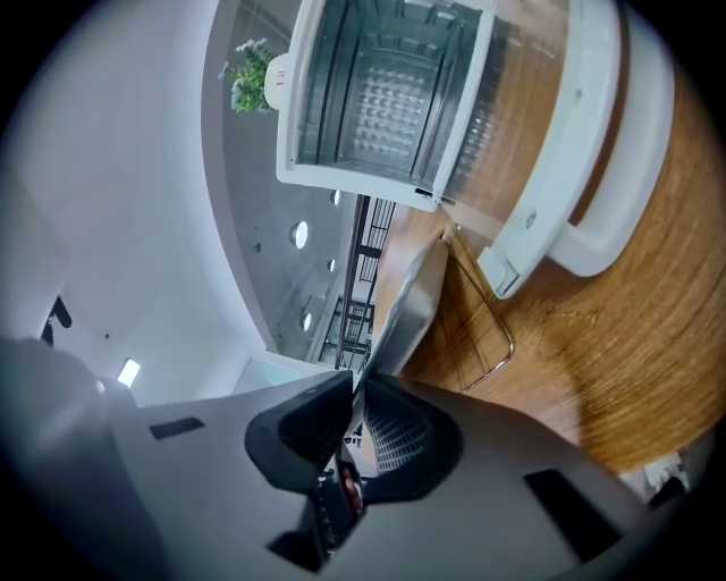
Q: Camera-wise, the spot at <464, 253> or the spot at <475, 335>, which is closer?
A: The spot at <475, 335>.
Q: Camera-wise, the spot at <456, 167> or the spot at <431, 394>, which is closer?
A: The spot at <431, 394>.
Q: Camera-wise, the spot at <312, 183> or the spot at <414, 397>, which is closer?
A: The spot at <414, 397>.
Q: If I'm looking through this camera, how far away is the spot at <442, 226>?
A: 23 centimetres.
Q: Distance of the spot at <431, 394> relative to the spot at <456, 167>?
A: 29 centimetres.
